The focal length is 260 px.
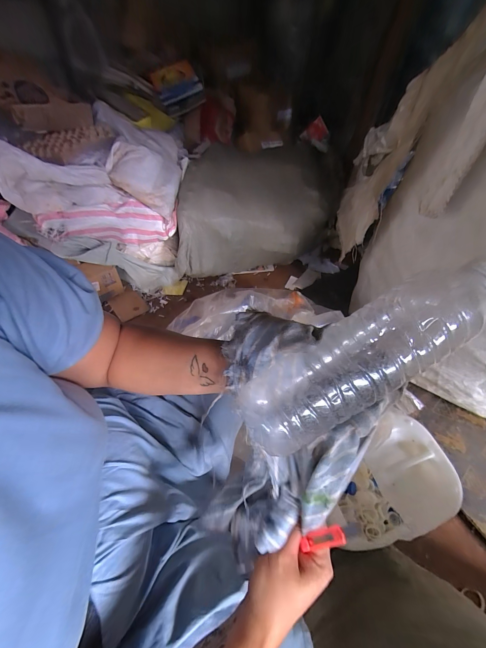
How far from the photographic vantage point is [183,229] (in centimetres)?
119.0

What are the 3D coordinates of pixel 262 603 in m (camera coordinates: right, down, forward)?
(0.017, 0.249, 0.230)

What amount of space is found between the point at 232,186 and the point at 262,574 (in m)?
1.290

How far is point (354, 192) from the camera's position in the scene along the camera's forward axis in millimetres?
1126

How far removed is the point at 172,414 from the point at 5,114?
149.4 cm

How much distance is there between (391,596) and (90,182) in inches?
57.89

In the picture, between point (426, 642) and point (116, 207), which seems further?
point (116, 207)

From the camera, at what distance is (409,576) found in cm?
55.5

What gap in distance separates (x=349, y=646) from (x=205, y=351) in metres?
0.578

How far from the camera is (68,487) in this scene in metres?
0.218

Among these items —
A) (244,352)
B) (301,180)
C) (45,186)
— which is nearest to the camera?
(244,352)

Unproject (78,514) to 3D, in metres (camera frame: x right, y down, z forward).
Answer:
(-0.144, 0.166, 0.225)

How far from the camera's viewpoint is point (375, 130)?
1048mm

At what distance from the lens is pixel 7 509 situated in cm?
17.2

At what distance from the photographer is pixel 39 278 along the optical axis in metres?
0.219

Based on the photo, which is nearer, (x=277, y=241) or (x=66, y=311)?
(x=66, y=311)

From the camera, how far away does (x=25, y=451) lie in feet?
0.609

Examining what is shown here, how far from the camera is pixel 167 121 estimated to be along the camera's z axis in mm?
1401

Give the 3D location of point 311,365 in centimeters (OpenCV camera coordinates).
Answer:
(5.7, 3.4, 21.5)

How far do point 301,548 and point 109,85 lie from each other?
2.085m

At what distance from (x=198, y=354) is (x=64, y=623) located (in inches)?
8.86

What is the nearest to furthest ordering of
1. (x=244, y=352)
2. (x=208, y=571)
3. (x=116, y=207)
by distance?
(x=244, y=352)
(x=208, y=571)
(x=116, y=207)

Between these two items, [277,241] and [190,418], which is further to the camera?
[277,241]
